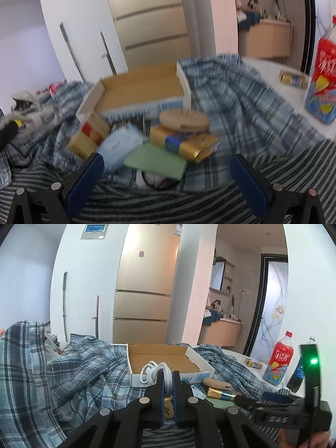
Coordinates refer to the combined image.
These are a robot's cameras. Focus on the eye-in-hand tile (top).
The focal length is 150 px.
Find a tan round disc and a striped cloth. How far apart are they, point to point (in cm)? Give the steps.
Tan round disc: at (185, 120), depth ≈ 22.1 cm
Striped cloth: at (166, 214), depth ≈ 12.6 cm
Difference across the image ≈ 9.5 cm
Depth difference = 22.1 − 12.6 = 9.5 cm
Straight-line distance = √(difference across the image² + depth difference²) = √(9.5² + 9.5²) = 13.4 cm
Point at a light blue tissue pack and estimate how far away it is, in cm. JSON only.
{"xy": [121, 143], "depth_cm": 21.3}
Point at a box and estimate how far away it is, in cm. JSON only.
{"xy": [139, 92], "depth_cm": 39.1}
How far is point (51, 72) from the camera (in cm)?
254.0
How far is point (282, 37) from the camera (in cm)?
111.6
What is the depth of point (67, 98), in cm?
41.1
